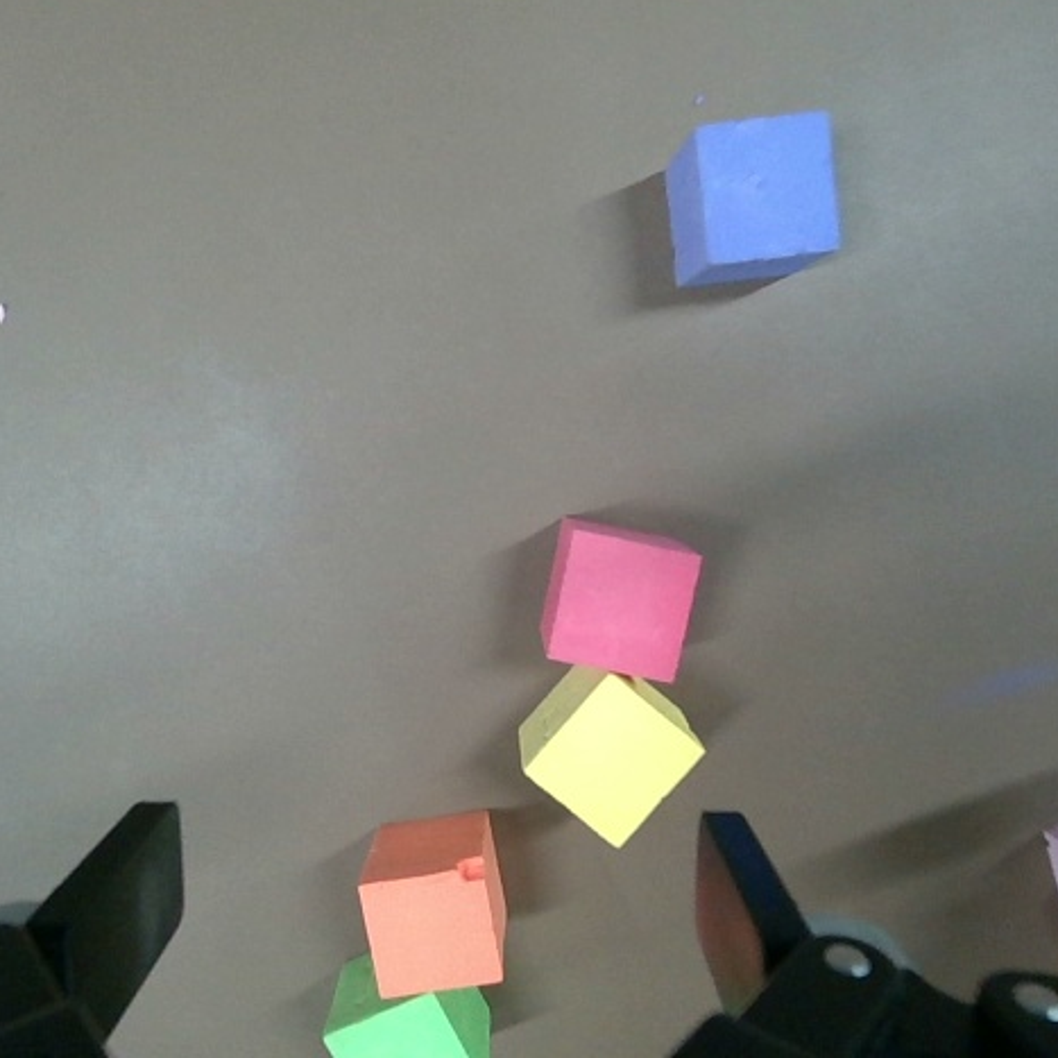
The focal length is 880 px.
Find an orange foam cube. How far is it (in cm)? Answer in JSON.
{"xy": [433, 900], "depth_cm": 40.8}
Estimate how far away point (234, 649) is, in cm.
45.8
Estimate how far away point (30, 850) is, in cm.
46.9
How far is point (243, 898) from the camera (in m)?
0.473
